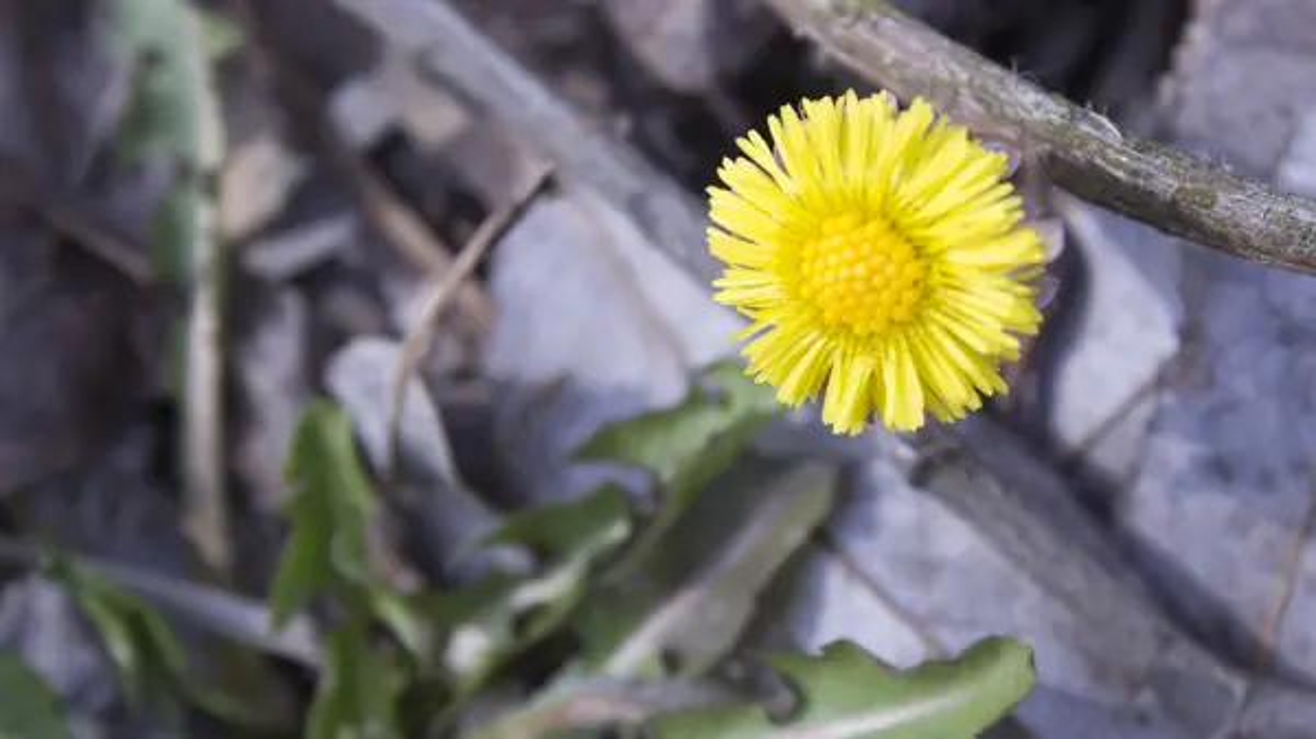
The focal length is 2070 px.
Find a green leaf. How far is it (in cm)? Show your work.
Pixel: (705, 575)
Opposite edges: (564, 676), (823, 465)
Size in pixels = √((823 - 564)² + (676 - 465)²) = 334 px
Real size ≈ 3.1 cm
Depth = focal length · real size / size in pixels = 2070 · 3.1 / 334 = 19.2 cm
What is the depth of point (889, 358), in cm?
14.6
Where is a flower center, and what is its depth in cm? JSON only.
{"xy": [863, 275], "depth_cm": 14.3}
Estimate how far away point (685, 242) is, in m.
0.196
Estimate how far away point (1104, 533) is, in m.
0.188
